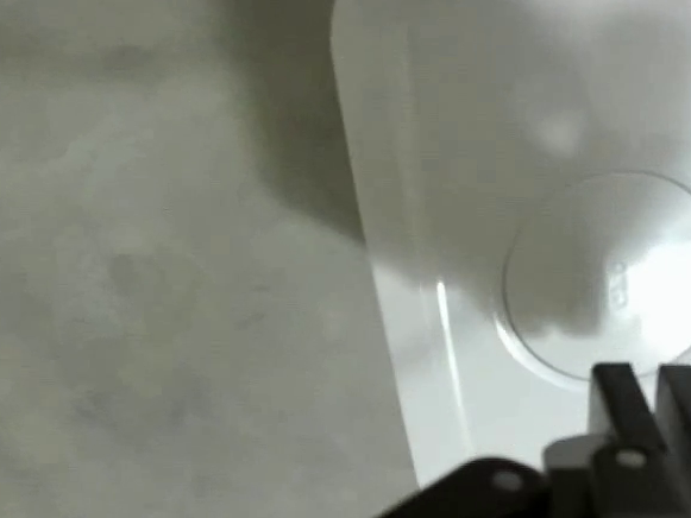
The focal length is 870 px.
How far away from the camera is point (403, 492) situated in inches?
15.86

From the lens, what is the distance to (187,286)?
1.223ft

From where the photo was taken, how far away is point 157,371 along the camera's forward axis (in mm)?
389

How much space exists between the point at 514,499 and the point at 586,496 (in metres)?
0.01

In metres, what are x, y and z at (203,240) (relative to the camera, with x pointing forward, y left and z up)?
(0.365, 0.055, 0.007)

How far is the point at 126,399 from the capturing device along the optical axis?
1.296ft

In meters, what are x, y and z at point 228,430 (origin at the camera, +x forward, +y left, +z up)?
(0.397, 0.051, -0.077)

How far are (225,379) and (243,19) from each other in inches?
5.88

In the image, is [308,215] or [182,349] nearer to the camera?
[308,215]

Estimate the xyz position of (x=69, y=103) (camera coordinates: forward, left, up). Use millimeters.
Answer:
(350, 99, 56)

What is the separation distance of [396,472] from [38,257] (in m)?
0.17

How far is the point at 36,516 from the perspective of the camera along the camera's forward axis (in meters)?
0.42

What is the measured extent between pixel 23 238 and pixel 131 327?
0.05 m

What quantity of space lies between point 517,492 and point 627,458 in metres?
0.02

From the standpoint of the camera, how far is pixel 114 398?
395 mm

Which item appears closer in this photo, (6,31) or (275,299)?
(6,31)

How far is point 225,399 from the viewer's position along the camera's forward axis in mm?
391

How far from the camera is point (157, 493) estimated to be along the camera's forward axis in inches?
16.21

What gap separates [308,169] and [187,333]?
89 mm

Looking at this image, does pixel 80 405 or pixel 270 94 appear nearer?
pixel 270 94

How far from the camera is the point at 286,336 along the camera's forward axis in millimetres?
378

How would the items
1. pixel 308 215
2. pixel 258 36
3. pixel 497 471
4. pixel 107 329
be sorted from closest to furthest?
pixel 497 471 → pixel 258 36 → pixel 308 215 → pixel 107 329

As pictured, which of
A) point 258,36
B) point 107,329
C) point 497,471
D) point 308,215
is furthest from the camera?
point 107,329
